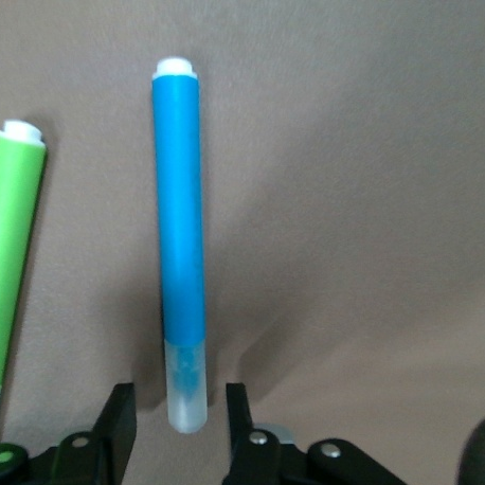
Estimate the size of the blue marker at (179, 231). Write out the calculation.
Real size: about 13.0 cm
Opposite edges: (174, 57), (185, 432)
Apparent size = sqrt((185 - 174)^2 + (432 - 57)^2) = 375 px
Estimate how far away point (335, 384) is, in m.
0.168
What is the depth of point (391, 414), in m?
0.172
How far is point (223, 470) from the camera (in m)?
0.168
